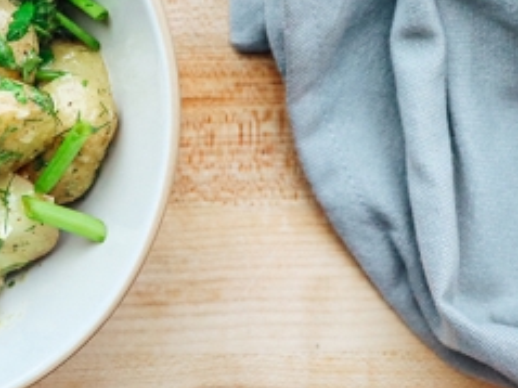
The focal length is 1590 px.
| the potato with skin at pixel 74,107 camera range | 51.3 cm. |
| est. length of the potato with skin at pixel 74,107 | 5.0 cm. |
